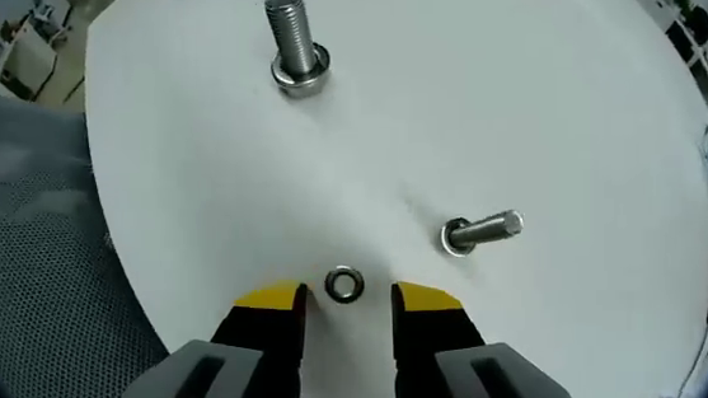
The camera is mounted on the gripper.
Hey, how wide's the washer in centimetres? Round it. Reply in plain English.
Maybe 2 cm.
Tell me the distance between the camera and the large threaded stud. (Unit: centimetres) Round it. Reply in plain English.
That's 13 cm.
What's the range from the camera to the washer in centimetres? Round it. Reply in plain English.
Its depth is about 13 cm.
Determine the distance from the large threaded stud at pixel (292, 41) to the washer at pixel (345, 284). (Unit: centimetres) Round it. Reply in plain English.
Around 13 cm, point to point.
